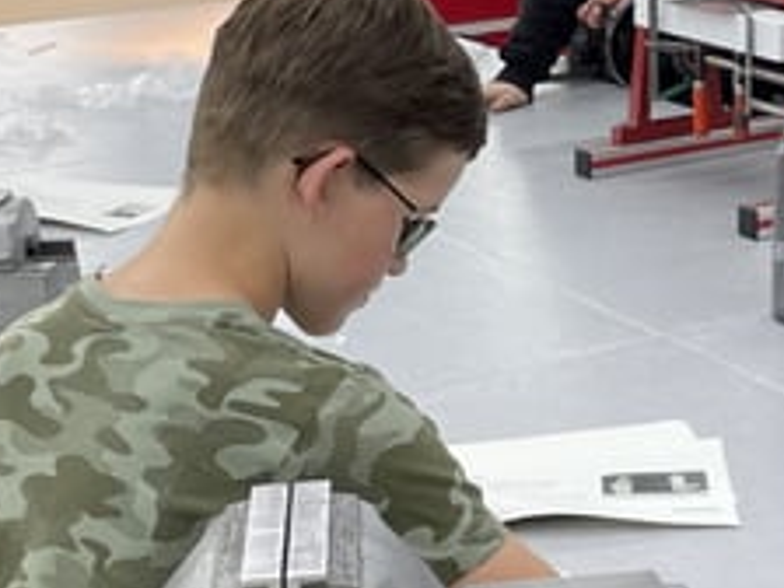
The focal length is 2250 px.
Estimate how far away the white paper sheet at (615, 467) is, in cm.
193.1
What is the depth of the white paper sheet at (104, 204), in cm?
287.5
